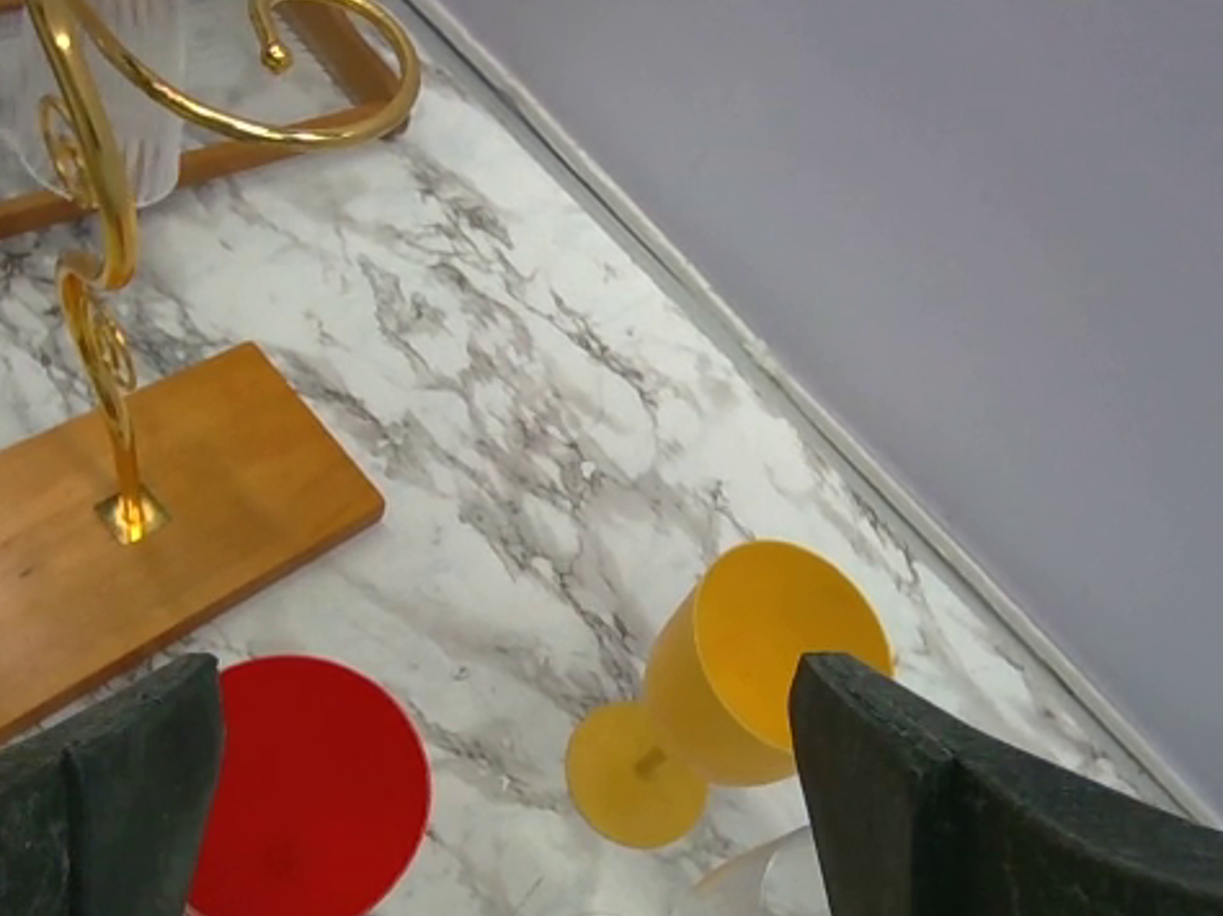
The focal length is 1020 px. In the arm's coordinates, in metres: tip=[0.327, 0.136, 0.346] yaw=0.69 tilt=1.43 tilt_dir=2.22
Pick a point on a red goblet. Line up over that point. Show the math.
Red goblet: pixel (305, 814)
Going straight down, the gripper lands at: (351, 909)
Gap right in the picture ≈ -0.014 m
Gap up in the picture ≈ 0.033 m
Picture right, in the arm's axes = (cos(yaw), sin(yaw)) = (cos(0.69), sin(0.69)) = (0.771, 0.637)
Picture up, in the arm's axes = (-sin(yaw), cos(yaw)) = (-0.637, 0.771)
Move = gap right · picture right + gap up · picture up = -0.014 · (0.771, 0.637) + 0.033 · (-0.637, 0.771) = (-0.032, 0.017) m
New position = tip + move = (0.327, 0.136) + (-0.032, 0.017) = (0.295, 0.153) m
Length of the move = √((-0.032)² + 0.017²) = 0.036 m
Lined up before the move (within 0.02 m)? 0.036 ≥ 0.02, so no
